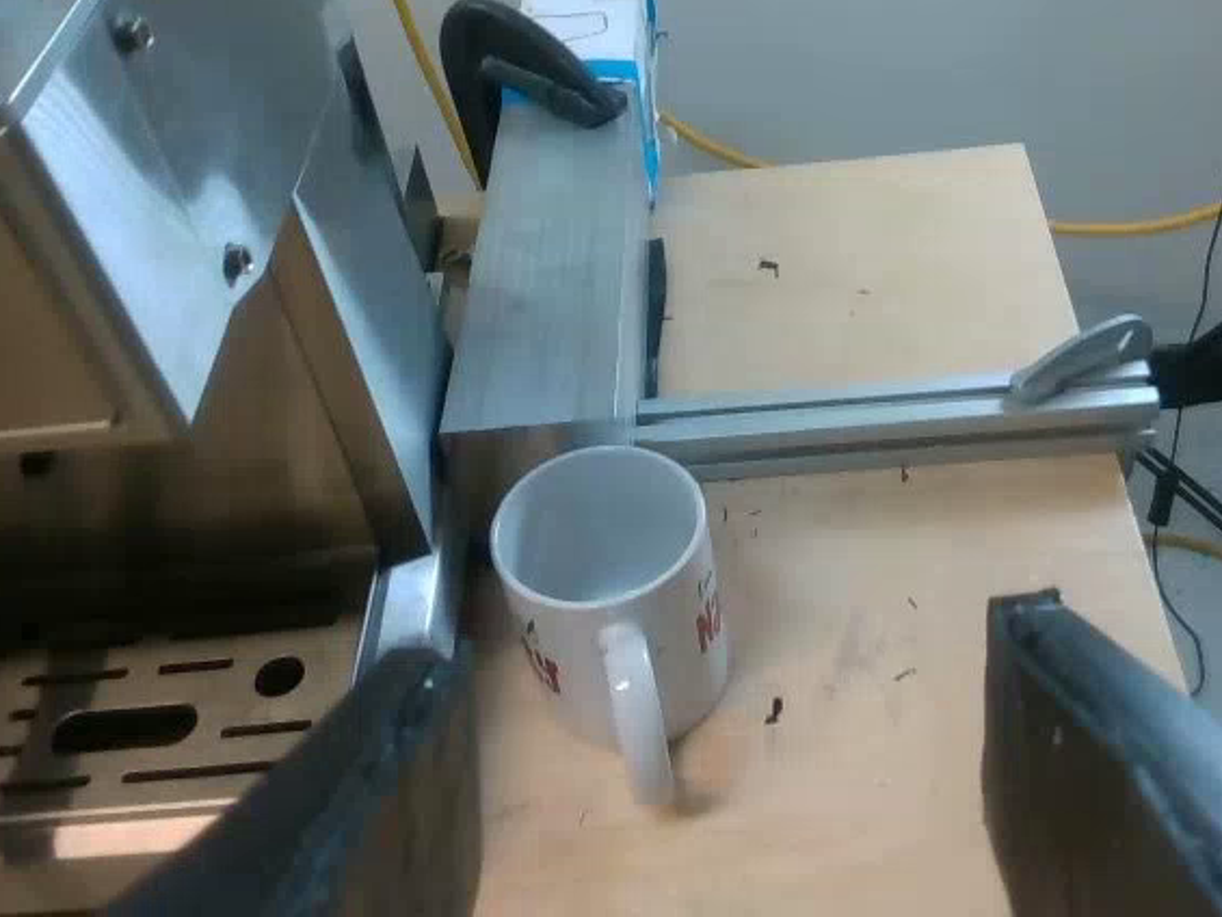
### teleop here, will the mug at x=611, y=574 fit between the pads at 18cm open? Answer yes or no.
Yes

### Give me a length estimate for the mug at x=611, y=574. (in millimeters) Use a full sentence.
The actual length of the mug at x=611, y=574 is close to 137mm.

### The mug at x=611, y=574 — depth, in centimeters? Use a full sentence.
The mug at x=611, y=574 has a depth from the camera of 55.4cm.

